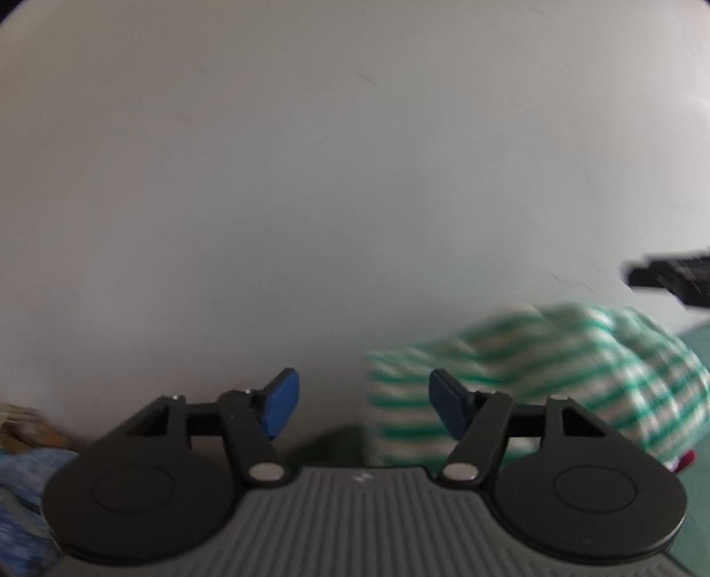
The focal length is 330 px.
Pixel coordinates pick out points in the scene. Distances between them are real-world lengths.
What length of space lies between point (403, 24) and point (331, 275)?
19.6cm

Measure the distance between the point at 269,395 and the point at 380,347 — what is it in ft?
0.63

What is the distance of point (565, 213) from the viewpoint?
9.32 inches

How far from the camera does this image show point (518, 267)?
0.845ft

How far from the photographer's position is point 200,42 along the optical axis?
0.530 feet

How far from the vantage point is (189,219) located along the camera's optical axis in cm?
22.4

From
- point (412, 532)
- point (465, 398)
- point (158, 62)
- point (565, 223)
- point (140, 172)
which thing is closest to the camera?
point (412, 532)

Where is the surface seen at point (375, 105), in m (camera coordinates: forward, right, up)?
(0.197, 0.006, 0.128)

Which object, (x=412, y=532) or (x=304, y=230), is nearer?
(x=412, y=532)

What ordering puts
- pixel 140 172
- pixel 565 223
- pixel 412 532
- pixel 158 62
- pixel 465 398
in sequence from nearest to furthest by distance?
1. pixel 412 532
2. pixel 465 398
3. pixel 158 62
4. pixel 140 172
5. pixel 565 223

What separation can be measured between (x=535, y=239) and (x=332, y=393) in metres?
0.23

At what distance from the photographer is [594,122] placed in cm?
20.0

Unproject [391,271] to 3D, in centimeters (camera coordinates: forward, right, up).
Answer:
(25.3, 1.9, 1.8)

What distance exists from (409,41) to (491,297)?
212 millimetres

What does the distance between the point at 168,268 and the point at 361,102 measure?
19.9cm

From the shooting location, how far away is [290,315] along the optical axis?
26.5cm

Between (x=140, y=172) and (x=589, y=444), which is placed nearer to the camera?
(x=589, y=444)

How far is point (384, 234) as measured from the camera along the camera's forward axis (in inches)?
9.44

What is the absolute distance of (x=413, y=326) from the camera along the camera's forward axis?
27.6 cm

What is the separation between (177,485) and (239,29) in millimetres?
254

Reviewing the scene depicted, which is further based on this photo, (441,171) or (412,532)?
(441,171)

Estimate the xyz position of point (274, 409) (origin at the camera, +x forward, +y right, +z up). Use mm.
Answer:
(98, -29, -36)

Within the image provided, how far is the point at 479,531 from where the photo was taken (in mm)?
43
